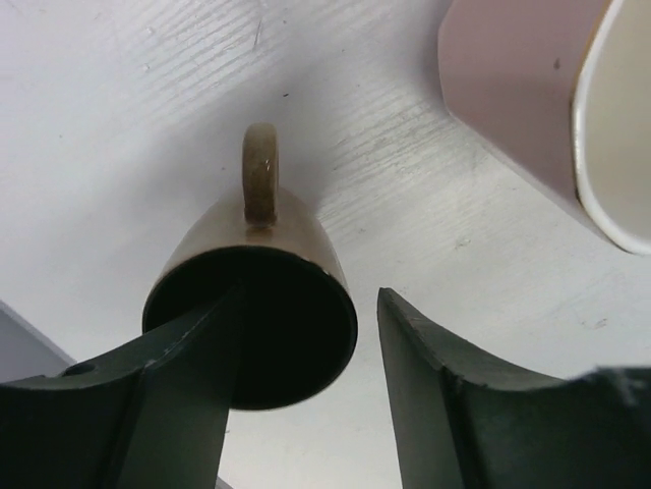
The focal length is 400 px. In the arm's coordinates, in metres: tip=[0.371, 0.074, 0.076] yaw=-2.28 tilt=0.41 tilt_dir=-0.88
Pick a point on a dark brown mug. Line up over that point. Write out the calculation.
Dark brown mug: pixel (254, 306)
Where the gripper would land: (306, 226)
Offset right in the image ≈ -0.023 m
Offset up in the image ≈ -0.019 m
Image right, in the arm's axes = (cos(yaw), sin(yaw)) = (cos(-2.28), sin(-2.28)) = (-0.651, -0.759)
Image up, in the arm's axes = (-sin(yaw), cos(yaw)) = (0.759, -0.651)
Move = offset right × image right + offset up × image up = -0.023 × (-0.651, -0.759) + (-0.019) × (0.759, -0.651) = (0.001, 0.030) m
Target = tip + move = (0.371, 0.074) + (0.001, 0.030) = (0.372, 0.104) m
Distance to move = √(0.001² + 0.030²) = 0.030 m
Lined up before the move (within 0.02 m)? 0.030 ≥ 0.02, so no
